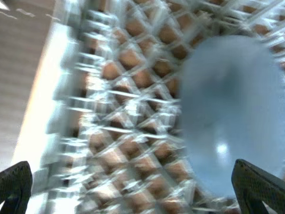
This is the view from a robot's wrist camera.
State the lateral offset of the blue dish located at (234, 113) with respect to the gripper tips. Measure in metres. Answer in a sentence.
The left-right offset of the blue dish located at (234, 113) with respect to the end effector is 0.093 metres right.
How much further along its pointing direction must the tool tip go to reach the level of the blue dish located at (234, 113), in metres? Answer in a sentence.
The approach-axis offset between the TCP and the blue dish located at (234, 113) is 0.089 metres.
